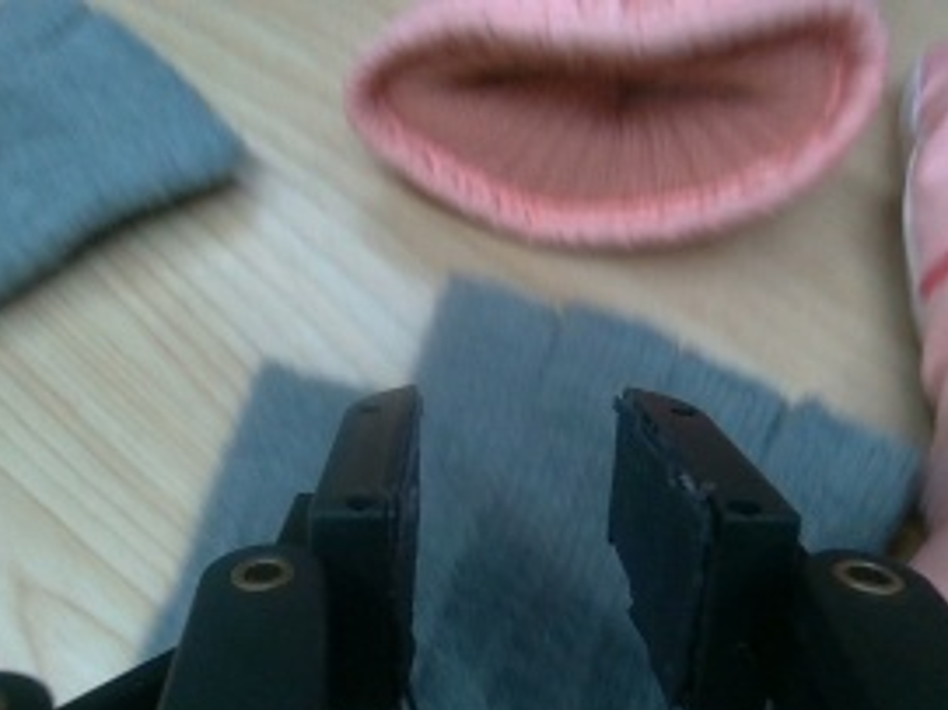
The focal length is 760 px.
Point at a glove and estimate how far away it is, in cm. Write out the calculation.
Location: (617, 124)
Endpoints: (355, 124), (862, 124)
Apparent size = 862 − 355 = 507 px
Actual size ≈ 9.9 cm
Distance from the camera = focal length × actual size ÷ apparent size = 760 × 9.9 ÷ 507 = 14.8 cm
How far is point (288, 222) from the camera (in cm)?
17.3
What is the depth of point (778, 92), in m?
0.14
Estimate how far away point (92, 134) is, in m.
0.17
